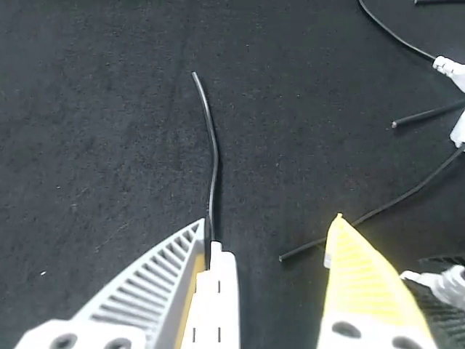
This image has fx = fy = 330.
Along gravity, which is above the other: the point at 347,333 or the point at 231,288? point at 347,333
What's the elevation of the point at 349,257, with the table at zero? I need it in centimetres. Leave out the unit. 9.3
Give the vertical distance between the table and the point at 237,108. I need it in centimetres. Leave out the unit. 0.0
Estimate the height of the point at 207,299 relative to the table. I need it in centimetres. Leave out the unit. 2.3
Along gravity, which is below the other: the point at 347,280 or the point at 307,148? point at 307,148
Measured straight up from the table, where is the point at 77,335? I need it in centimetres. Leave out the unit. 11.2
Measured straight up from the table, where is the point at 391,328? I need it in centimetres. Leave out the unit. 10.9
